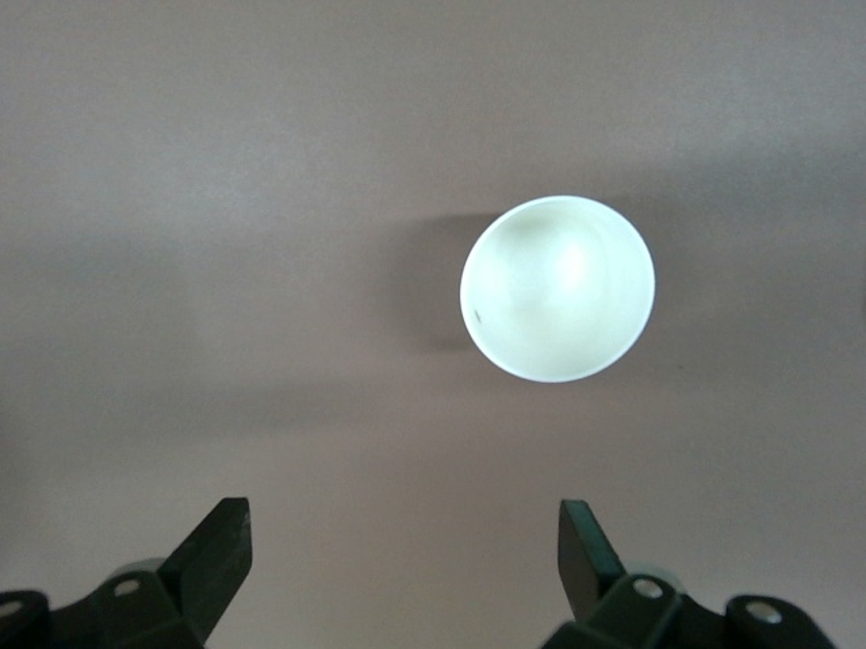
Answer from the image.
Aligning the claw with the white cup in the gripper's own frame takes 7.7 cm to the right and 7.6 cm up.
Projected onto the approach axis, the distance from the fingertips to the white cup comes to 13.6 cm.
